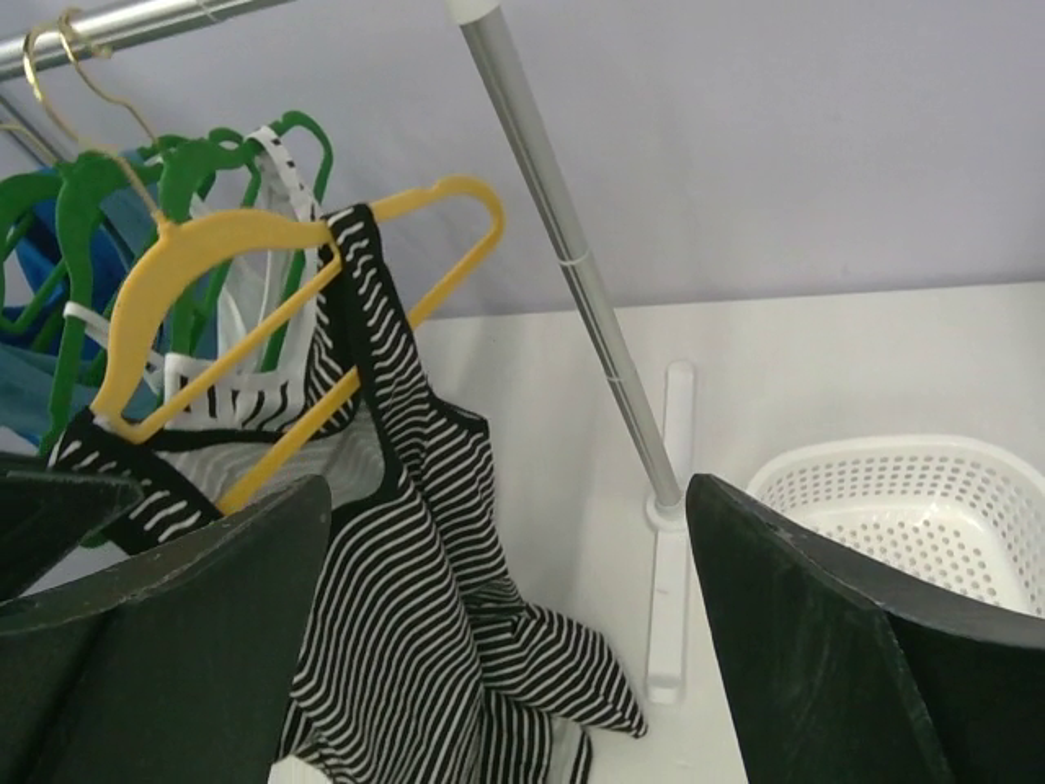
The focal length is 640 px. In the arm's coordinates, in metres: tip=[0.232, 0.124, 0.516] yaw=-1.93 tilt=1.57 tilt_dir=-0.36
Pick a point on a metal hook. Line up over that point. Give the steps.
Metal hook: at (62, 28)
Where the gripper would land: below the picture
Offset right in the picture ≈ -0.217 m
Offset up in the picture ≈ 0.269 m
Picture right, in the arm's axes = (cos(yaw), sin(yaw)) = (cos(-1.93), sin(-1.93)) = (-0.352, -0.936)
Picture up, in the arm's axes = (-sin(yaw), cos(yaw)) = (0.936, -0.352)
Move = offset right × picture right + offset up × picture up = -0.217 × (-0.352, -0.936) + 0.269 × (0.936, -0.352) = (0.328, 0.108) m
New position = tip + move = (0.232, 0.124) + (0.328, 0.108) = (0.560, 0.232) m
Length of the move = √(0.328² + 0.108²) = 0.345 m
Lined up before the move (within 0.02 m)? 0.345 ≥ 0.02, so no
